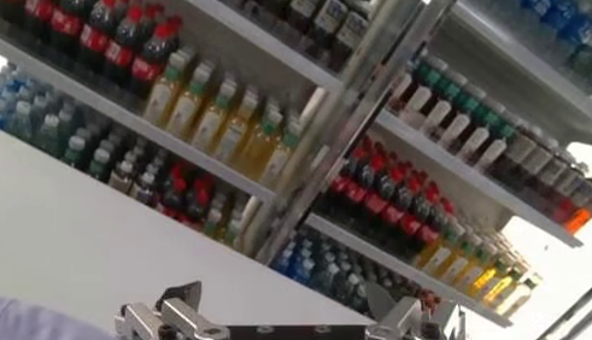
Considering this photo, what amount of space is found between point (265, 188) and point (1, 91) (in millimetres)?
800

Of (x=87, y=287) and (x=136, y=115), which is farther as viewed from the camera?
(x=136, y=115)

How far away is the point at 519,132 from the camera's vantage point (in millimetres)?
1256

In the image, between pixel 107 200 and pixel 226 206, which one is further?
pixel 226 206

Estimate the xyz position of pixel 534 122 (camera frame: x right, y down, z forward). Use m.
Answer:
(0.899, -0.177, 1.593)

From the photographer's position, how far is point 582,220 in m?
1.358

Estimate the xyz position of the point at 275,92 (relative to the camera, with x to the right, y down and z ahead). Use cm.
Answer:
(-7.5, -26.8, 139.7)

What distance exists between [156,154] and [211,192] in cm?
21.6

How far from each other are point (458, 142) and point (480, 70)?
0.368 m

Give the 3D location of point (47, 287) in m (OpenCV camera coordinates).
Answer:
(-0.234, 0.110, 0.349)

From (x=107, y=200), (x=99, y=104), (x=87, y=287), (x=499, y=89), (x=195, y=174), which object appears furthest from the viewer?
(x=499, y=89)

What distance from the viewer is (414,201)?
125.6 cm

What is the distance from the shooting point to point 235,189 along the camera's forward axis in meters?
1.338

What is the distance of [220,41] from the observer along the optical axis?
1.314 metres

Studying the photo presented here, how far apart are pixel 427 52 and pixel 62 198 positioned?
3.308 ft

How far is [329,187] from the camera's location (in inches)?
46.55

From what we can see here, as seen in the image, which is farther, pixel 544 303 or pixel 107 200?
pixel 544 303

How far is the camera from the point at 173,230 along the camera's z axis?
1.800 feet

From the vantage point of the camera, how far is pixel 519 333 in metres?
1.641

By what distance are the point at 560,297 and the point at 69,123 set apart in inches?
72.01

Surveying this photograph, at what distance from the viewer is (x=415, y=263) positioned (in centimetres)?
132.5

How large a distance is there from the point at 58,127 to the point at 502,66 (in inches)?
53.65

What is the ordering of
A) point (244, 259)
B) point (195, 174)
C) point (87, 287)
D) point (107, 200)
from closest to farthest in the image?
1. point (87, 287)
2. point (107, 200)
3. point (244, 259)
4. point (195, 174)
